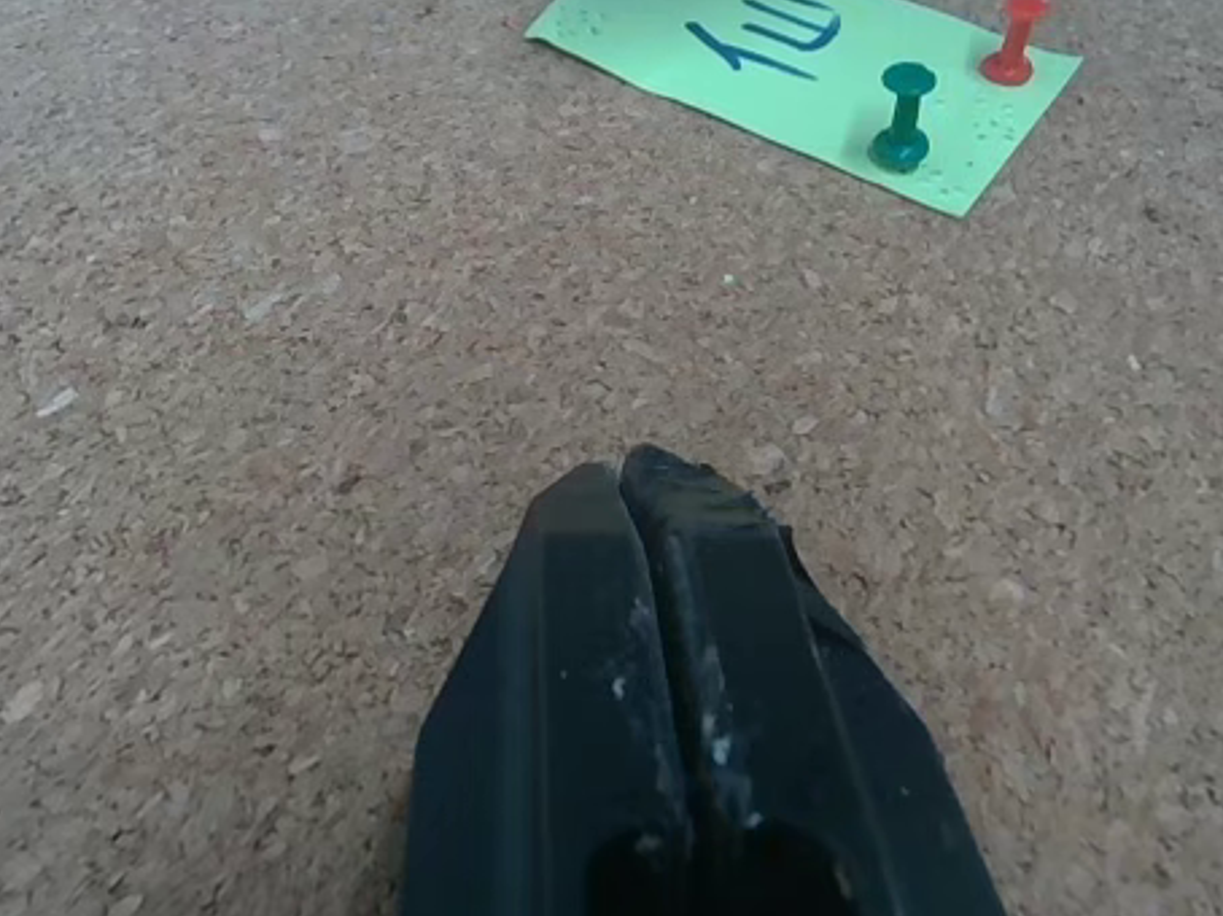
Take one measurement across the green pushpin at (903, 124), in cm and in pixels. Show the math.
True size ≈ 1.5 cm
Edge pixels: (895, 170), (914, 64)
Size in pixels = √((914 - 895)² + (170 - 64)²) = 108 px
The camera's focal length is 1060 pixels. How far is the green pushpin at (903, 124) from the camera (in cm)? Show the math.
Distance from the camera = focal length · true size / size in pixels = 1060 · 1.5 / 108 = 14.7 cm
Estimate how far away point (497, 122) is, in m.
0.15
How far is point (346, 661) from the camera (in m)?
0.10
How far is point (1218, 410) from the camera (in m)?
0.12
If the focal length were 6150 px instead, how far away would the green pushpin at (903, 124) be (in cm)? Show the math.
Distance from the camera = focal length · true size / size in pixels = 6150 · 1.5 / 108 = 85.4 cm
